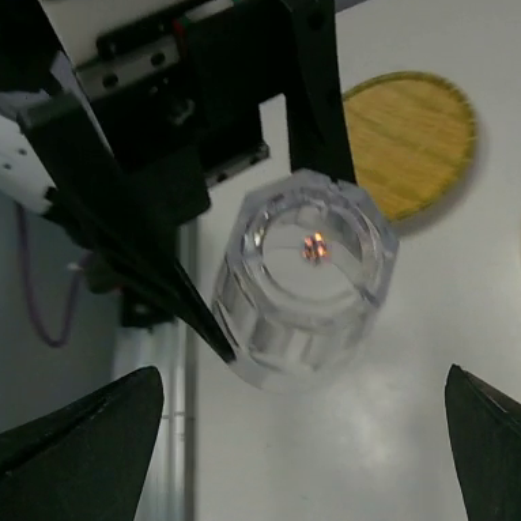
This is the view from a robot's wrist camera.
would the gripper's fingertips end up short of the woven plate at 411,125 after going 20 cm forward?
yes
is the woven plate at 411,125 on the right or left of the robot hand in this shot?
right
